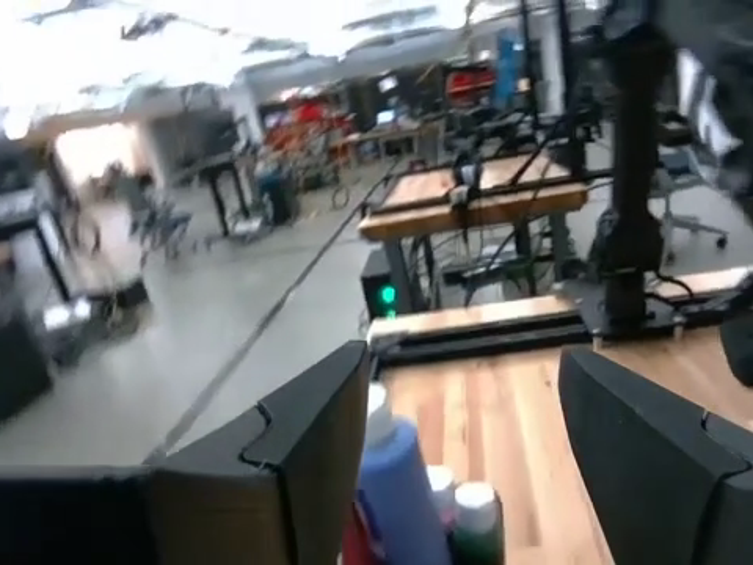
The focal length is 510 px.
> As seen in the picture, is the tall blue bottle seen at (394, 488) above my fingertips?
No.
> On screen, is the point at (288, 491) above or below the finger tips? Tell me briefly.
The point at (288, 491) appears below the finger tips in the picture.
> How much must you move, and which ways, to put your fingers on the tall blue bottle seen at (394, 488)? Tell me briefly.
Move the gripper 26 mm left, 158 mm down and 143 mm forward.
